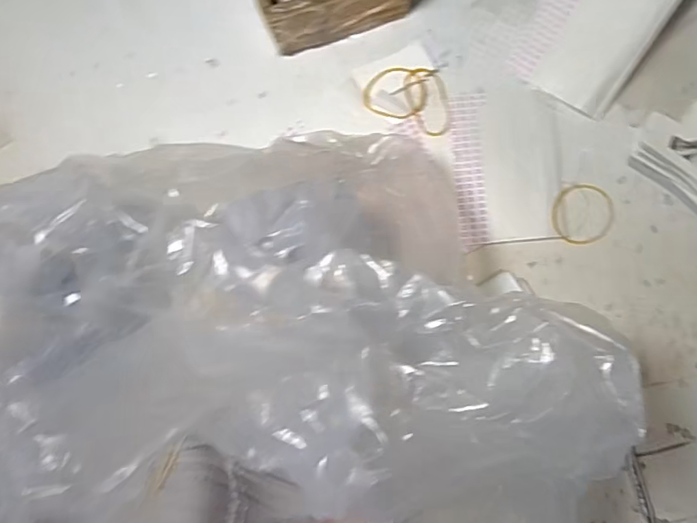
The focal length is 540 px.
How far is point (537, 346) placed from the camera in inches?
7.67

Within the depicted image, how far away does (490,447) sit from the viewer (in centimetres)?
18.4

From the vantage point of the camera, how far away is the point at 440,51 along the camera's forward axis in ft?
1.302

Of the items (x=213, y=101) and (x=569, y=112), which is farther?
(x=213, y=101)

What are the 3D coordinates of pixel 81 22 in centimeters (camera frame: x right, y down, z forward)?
(-20.6, -18.5, 43.2)

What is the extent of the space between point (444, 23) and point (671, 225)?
0.217m

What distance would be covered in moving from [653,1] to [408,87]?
169 mm

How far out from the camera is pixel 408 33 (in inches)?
15.75

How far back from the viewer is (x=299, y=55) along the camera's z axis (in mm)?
414

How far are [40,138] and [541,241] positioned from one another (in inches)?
15.06

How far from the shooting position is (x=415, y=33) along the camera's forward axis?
1.311 ft

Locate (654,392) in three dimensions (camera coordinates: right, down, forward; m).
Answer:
(0.208, 0.089, 0.358)

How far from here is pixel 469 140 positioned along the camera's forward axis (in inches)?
15.03

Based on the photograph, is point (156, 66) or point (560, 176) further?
point (156, 66)

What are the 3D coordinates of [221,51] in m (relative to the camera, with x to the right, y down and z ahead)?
(-0.097, -0.162, 0.423)

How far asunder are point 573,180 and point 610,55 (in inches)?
3.41

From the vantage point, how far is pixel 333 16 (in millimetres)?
371

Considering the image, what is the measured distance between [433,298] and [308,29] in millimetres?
252

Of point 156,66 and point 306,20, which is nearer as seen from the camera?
point 306,20

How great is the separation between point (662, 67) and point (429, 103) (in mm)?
171

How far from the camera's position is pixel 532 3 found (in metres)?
0.380
